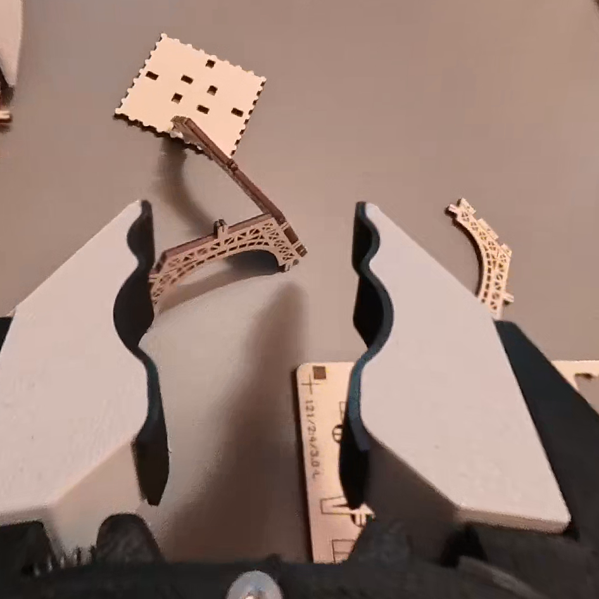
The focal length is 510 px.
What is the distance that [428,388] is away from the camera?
8.1 centimetres

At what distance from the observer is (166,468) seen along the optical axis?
3.21 inches

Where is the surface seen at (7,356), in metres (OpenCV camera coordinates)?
(-0.047, 0.009, 0.079)

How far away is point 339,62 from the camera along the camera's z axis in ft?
0.74

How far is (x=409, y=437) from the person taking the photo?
74mm

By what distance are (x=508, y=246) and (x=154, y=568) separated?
20.0 cm

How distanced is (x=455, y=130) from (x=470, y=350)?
173mm

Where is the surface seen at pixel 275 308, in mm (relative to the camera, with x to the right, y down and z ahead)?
(-10, 2, 177)

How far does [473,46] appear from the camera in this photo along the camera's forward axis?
0.26 m

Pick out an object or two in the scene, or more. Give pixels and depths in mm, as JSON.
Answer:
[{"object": "square notched plate", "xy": [192, 97], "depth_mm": 191}]

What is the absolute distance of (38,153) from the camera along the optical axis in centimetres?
16.5

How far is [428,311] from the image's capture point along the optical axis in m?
0.10

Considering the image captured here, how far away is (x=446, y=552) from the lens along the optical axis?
0.07 m
